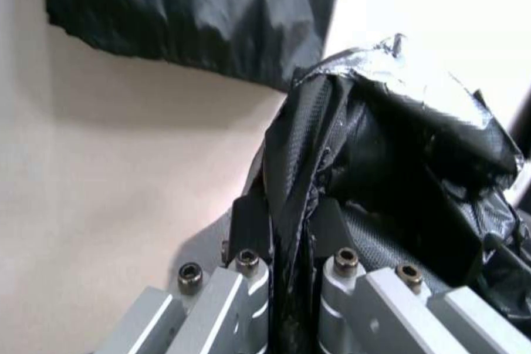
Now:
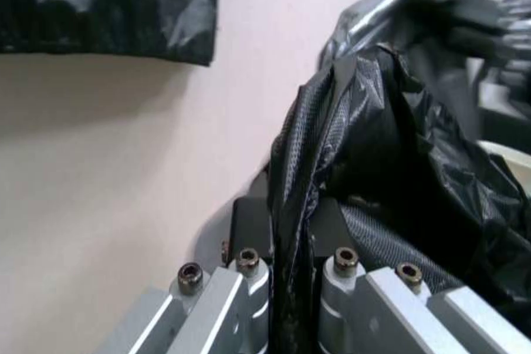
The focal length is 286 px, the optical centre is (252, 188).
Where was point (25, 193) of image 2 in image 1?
[127, 182]
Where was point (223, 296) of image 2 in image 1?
on the gripper
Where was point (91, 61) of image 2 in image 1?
[203, 73]
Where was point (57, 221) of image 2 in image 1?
[146, 213]
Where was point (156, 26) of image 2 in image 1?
[277, 58]
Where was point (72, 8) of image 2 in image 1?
[221, 36]
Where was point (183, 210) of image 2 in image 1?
hidden
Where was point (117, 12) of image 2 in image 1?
[251, 42]
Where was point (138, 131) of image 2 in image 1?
[227, 144]
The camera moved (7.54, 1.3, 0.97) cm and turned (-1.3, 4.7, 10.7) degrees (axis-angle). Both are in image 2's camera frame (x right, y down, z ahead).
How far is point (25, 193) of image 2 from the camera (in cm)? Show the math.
Match in image 1: (127, 182)
Lens distortion: small
Corrected for the turn = (127, 182) rotated by (1.3, -4.7, -10.7) degrees = (99, 202)
Disparity in x = 99 - 25 = 74 px
Pixels from centre = 99 - 252 = -153 px
Depth = (focal length * move right - pixels from centre * move ahead) / disparity = (286 * 7.54 - (-153) * 0.97) / 74 = (2156.44 - (-148.41)) / 74 = 2304.85 / 74 = 31.1 cm
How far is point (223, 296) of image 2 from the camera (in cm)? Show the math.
Match in image 1: it moves with the camera, so can't triangulate
Depth by eye ~ 8.2 cm
